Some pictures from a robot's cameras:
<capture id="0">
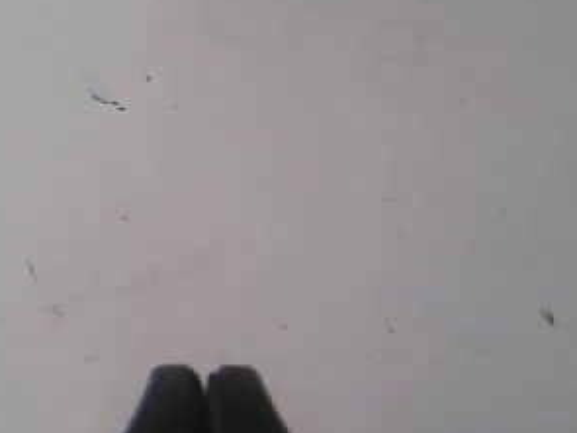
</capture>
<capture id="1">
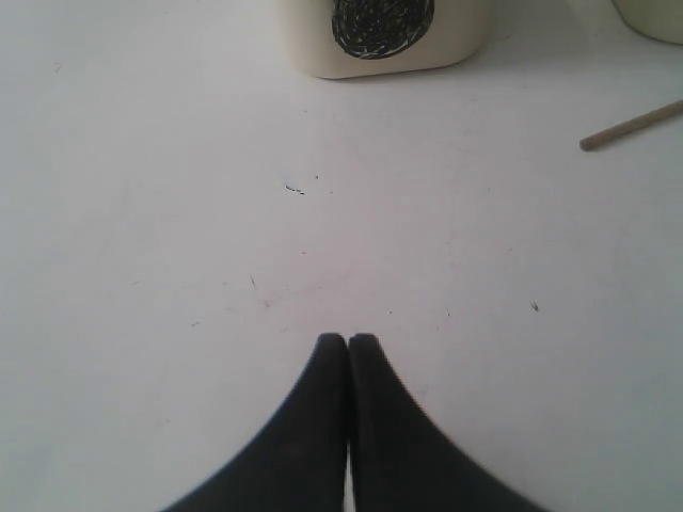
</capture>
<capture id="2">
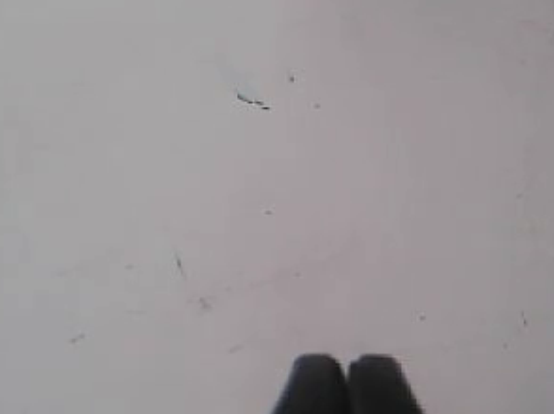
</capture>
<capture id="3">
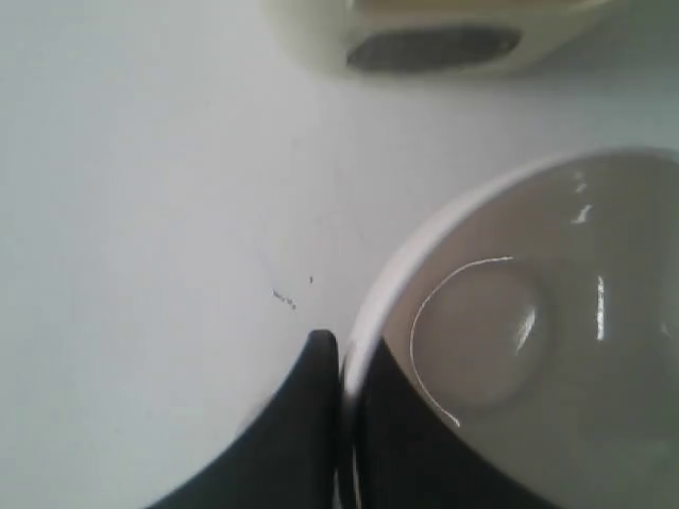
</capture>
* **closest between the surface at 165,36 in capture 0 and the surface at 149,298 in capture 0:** surface at 149,298 in capture 0
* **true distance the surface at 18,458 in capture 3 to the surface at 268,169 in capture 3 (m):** 0.188
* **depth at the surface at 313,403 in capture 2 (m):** 0.101
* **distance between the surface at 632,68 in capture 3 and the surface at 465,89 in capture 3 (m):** 0.088
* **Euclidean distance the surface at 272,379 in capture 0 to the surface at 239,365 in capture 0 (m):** 0.009
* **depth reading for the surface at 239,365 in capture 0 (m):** 0.238
